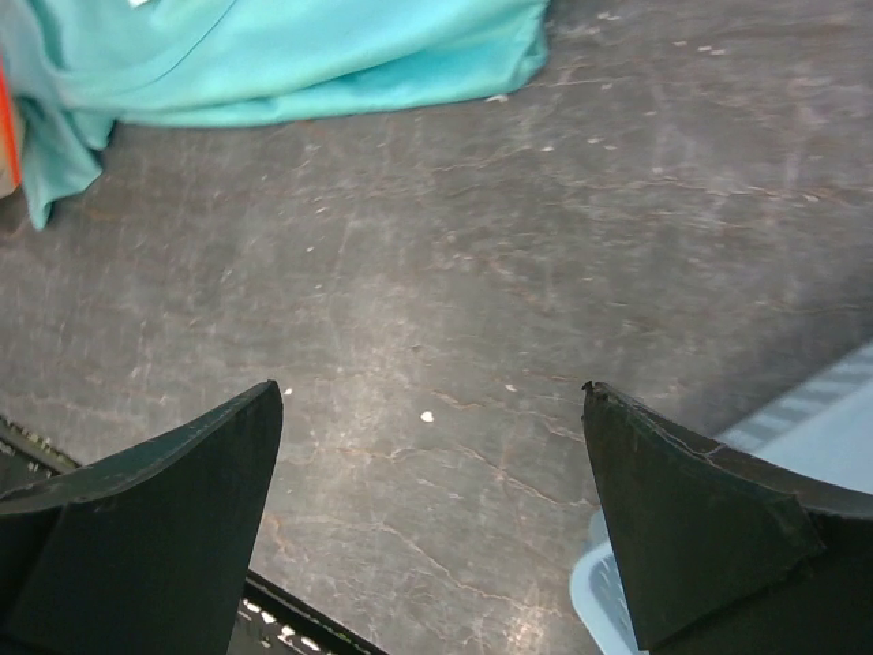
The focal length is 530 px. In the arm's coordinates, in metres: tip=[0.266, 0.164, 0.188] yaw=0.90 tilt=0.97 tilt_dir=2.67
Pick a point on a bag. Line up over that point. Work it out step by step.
Bag: pixel (273, 55)
Where the gripper would land: (510, 371)
Offset right in the image ≈ -0.149 m
Offset up in the image ≈ 0.205 m
Image right, in the arm's axes = (cos(yaw), sin(yaw)) = (cos(0.90), sin(0.90)) = (0.622, 0.783)
Image up, in the arm's axes = (-sin(yaw), cos(yaw)) = (-0.783, 0.622)
Move = offset right * image right + offset up * image up = -0.149 * (0.622, 0.783) + 0.205 * (-0.783, 0.622) = (-0.253, 0.011) m
New position = tip + move = (0.266, 0.164) + (-0.253, 0.011) = (0.013, 0.175) m
Distance to move = sqrt((-0.253)^2 + 0.011^2) = 0.253 m
Already lined up (within 0.02 m)? 0.253 >= 0.02, so no
